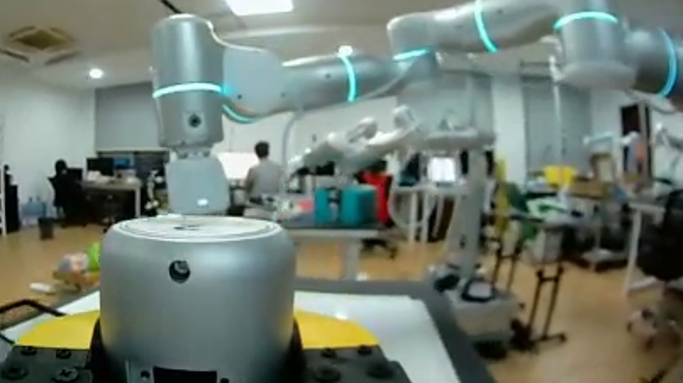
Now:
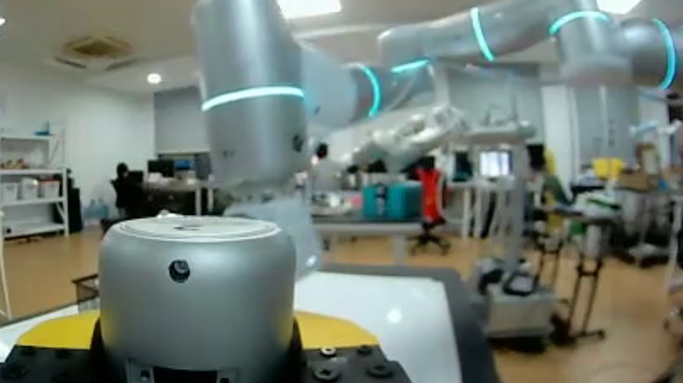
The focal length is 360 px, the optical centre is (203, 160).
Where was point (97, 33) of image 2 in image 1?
[40, 23]
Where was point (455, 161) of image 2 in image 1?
[405, 166]
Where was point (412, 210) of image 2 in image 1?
[367, 216]
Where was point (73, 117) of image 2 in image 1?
[13, 111]
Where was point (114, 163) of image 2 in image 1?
[52, 160]
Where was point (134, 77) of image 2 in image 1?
[76, 71]
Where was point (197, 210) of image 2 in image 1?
[136, 210]
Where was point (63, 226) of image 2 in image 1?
[0, 225]
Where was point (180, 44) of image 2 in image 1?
[124, 39]
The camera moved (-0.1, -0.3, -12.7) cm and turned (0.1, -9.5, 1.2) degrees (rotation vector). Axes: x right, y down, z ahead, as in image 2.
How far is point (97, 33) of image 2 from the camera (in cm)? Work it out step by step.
Match in image 1: (40, 23)
Lens distortion: too large to triangulate
Depth ≈ 396.1 cm
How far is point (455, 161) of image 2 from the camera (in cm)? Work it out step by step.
Match in image 1: (405, 166)
Lens distortion: too large to triangulate
Depth ≈ 390.4 cm
